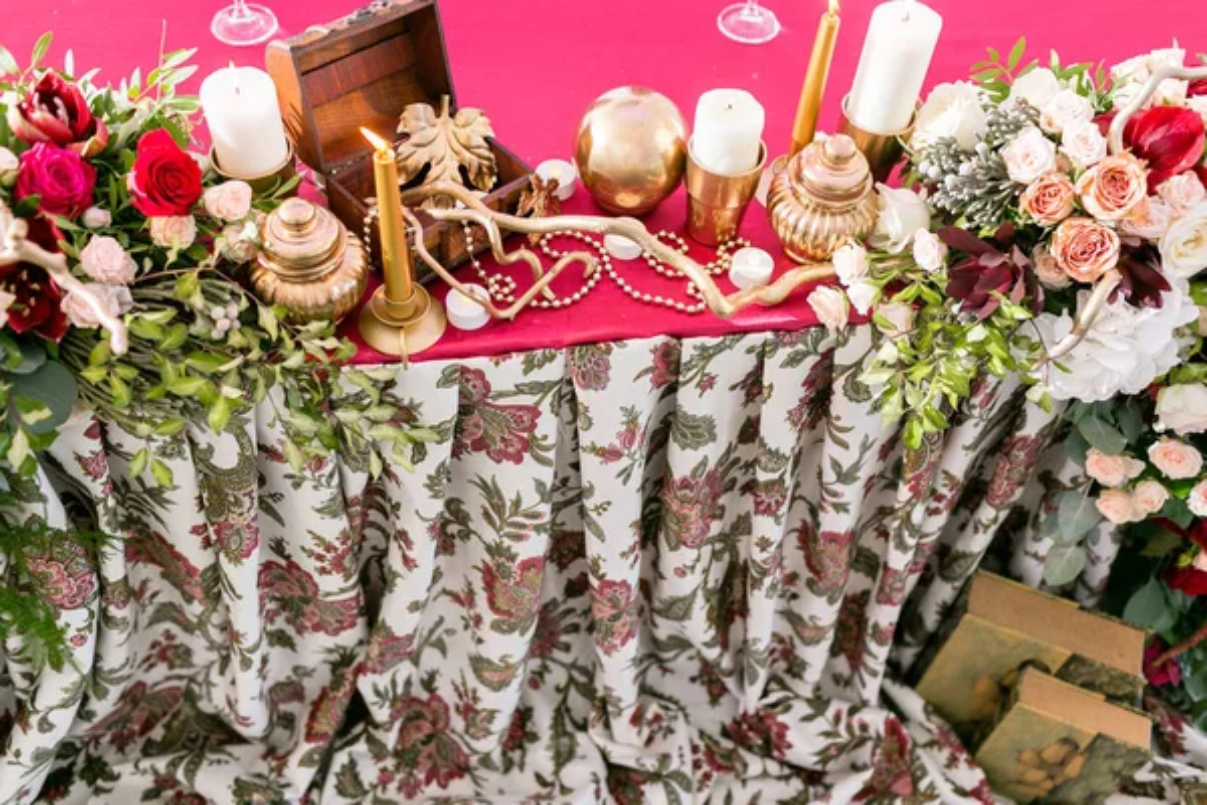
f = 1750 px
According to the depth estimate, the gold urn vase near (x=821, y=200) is 1.62 meters from the camera.
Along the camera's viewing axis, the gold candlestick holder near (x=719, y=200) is 1.65 meters out.
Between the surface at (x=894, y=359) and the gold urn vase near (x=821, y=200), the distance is 0.16 meters.
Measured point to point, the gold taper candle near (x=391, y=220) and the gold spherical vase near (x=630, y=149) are 0.26 meters apart.
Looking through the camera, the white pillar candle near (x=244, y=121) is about 1.52 meters away.
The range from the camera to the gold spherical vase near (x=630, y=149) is 1.64 meters.
